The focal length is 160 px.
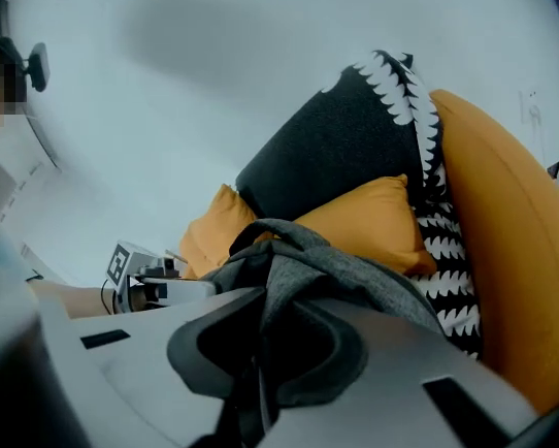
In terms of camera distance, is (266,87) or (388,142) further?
(266,87)

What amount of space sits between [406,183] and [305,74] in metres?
0.279

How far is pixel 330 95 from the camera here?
0.691ft

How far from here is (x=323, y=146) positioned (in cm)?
27.0

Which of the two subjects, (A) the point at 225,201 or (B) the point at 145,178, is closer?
(A) the point at 225,201

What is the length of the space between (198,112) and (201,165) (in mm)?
196

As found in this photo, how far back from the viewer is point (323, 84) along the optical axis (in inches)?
9.02

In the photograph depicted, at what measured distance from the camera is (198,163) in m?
0.477

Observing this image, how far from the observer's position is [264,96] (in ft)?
0.887

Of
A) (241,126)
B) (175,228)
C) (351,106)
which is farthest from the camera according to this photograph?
(175,228)

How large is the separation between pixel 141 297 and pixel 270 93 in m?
0.414

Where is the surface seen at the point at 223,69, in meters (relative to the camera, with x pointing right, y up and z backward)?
(-0.115, 0.319, -0.225)

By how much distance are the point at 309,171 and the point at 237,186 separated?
0.842 feet

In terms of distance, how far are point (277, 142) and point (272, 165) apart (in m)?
0.056

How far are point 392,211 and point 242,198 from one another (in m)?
0.399

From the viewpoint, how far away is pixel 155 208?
810mm

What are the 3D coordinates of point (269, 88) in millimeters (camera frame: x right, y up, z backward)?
(-18, 277, -254)

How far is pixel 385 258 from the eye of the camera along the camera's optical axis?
222 mm

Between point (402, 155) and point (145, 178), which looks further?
point (145, 178)

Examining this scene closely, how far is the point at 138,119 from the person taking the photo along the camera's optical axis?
335mm

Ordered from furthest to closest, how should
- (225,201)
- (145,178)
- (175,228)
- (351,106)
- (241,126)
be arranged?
(175,228) > (145,178) > (225,201) > (241,126) > (351,106)

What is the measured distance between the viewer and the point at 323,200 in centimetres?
34.3

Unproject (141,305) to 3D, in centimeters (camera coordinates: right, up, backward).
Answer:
(-16.9, -10.5, -14.4)
